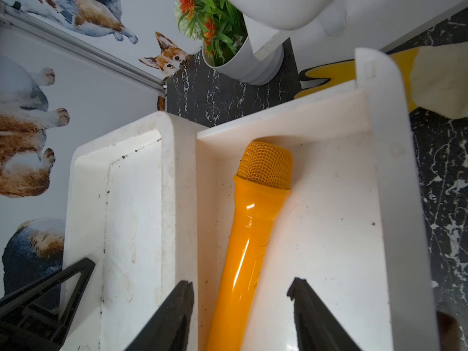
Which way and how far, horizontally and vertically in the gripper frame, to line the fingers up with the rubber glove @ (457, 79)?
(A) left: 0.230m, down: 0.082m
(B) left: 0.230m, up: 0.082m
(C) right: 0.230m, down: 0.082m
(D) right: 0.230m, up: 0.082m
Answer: D
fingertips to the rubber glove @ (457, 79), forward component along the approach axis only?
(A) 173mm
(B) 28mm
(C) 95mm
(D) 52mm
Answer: A
